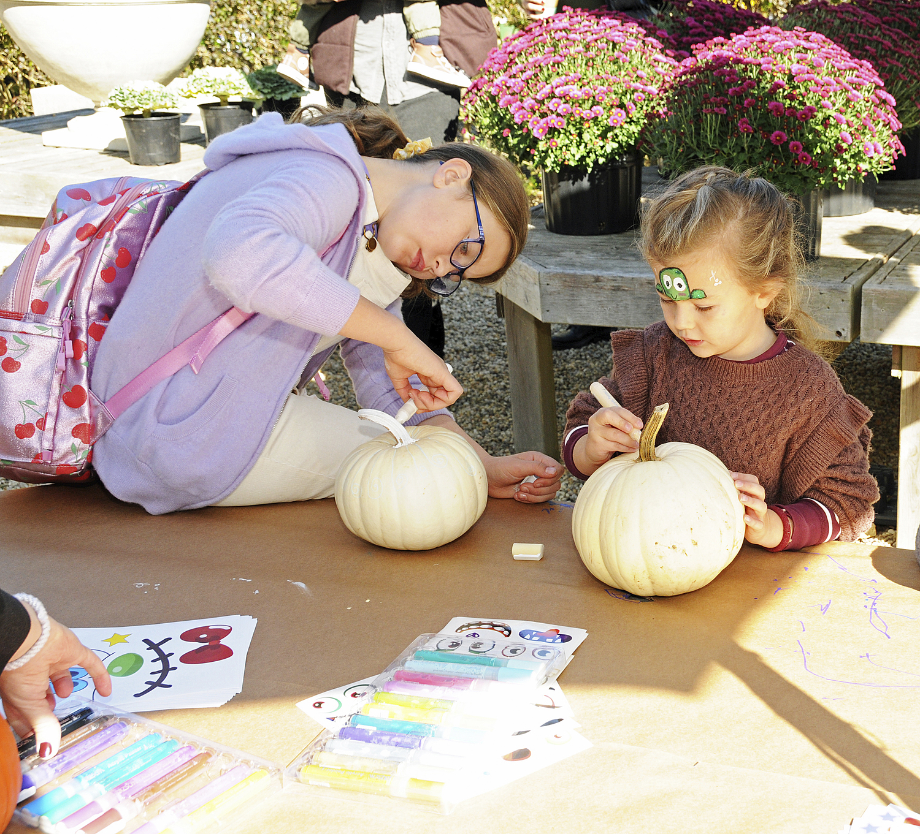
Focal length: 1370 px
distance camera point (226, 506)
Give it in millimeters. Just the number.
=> 1628
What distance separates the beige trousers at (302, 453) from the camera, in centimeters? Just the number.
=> 162
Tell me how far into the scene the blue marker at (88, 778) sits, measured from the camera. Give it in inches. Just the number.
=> 42
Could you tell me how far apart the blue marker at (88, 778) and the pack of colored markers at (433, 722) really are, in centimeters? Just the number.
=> 27
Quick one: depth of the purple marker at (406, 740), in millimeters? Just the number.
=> 1093
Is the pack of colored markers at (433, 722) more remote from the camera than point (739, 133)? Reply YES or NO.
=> NO
